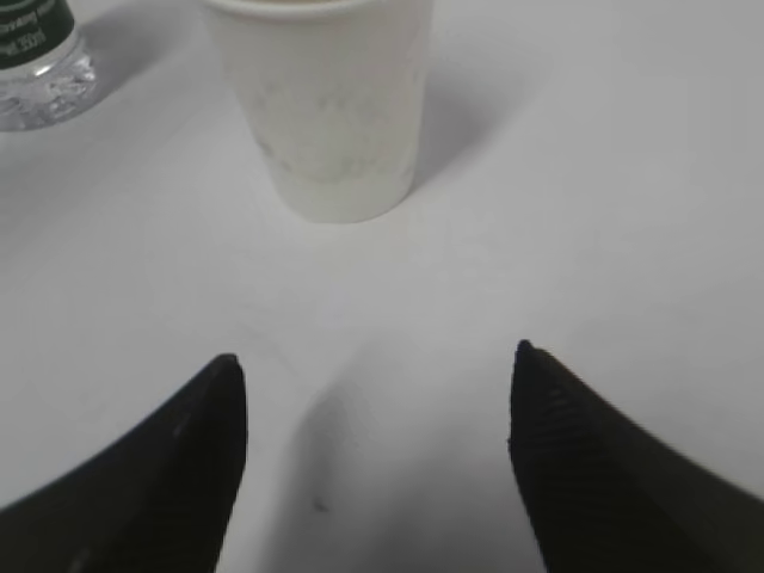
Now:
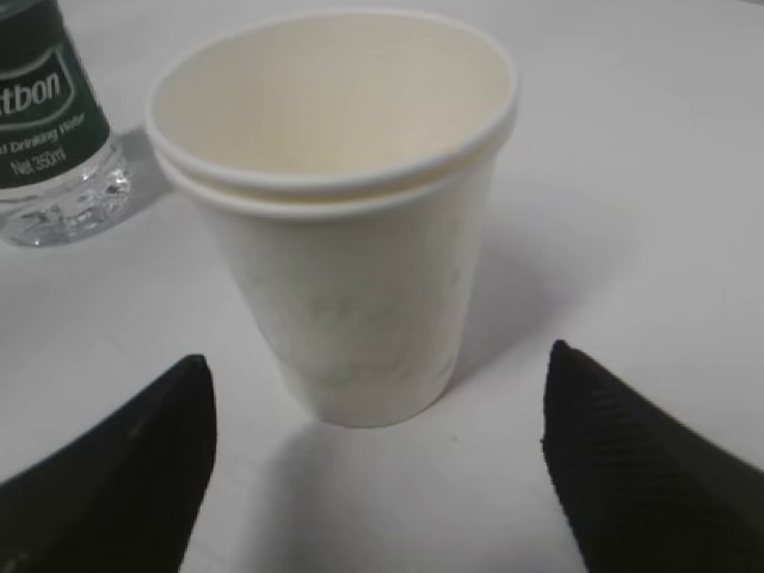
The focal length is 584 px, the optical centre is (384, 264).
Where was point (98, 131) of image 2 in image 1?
[65, 17]
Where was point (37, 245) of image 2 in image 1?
[24, 128]
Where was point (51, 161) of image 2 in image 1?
[33, 42]
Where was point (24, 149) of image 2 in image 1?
[10, 31]
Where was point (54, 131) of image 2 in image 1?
[33, 14]
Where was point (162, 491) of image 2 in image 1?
on the gripper
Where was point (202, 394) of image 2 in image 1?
on the gripper
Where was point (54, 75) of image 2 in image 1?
out of view
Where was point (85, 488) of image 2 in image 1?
on the gripper
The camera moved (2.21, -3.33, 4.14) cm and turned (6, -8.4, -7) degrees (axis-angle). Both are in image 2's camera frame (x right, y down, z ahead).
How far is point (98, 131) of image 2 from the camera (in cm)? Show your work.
In image 1: (65, 17)
Lens distortion: small
Corrected for the turn = (65, 17) rotated by (-6, 8.4, 7) degrees = (203, 71)
Disparity in x = 203 - 98 = 105 px
Pixels from centre = 203 - 384 = -181 px
Depth = (focal length * move right - pixels from centre * move ahead) / disparity = (584 * 2.21 - (-181) * 4.14) / 105 = (1290.64 - (-749.34)) / 105 = 2039.98 / 105 = 19.4 cm
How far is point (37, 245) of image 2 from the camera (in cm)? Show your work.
In image 1: (24, 128)
Lens distortion: small
Corrected for the turn = (24, 128) rotated by (-6, 8.4, 7) degrees = (152, 165)
Disparity in x = 152 - 37 = 115 px
Pixels from centre = 152 - 384 = -232 px
Depth = (focal length * move right - pixels from centre * move ahead) / disparity = (584 * 2.21 - (-232) * 4.14) / 115 = (1290.64 - (-960.48)) / 115 = 2251.12 / 115 = 19.6 cm
